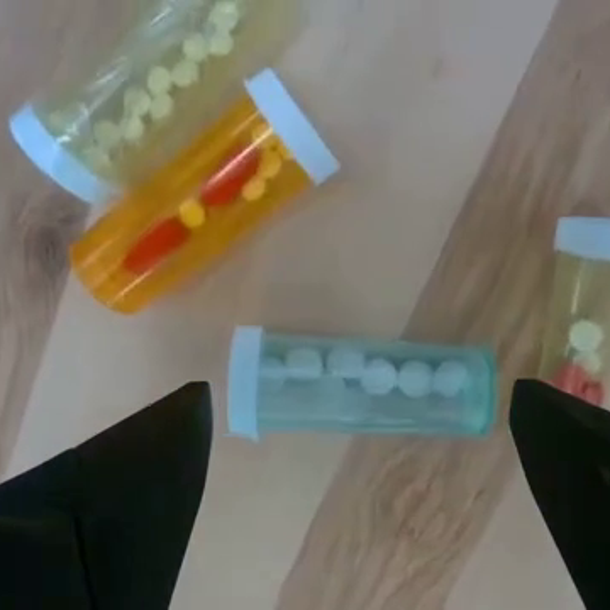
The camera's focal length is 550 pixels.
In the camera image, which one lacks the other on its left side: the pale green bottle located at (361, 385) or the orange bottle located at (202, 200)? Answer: The orange bottle.
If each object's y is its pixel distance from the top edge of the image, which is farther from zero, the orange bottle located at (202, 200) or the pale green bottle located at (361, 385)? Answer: The pale green bottle.
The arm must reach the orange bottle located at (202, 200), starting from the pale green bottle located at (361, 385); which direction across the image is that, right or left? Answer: Left.
